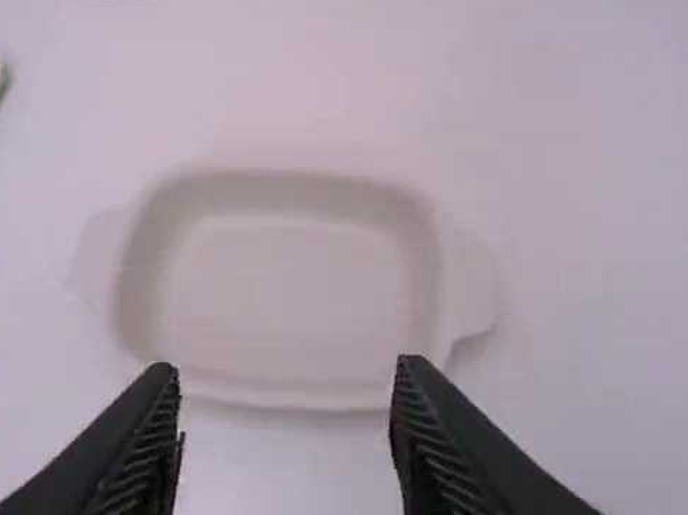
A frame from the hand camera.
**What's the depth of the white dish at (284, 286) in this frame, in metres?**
0.347 m

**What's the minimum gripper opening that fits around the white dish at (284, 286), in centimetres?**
14.1 cm

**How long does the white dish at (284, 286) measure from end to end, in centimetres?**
21.5 cm

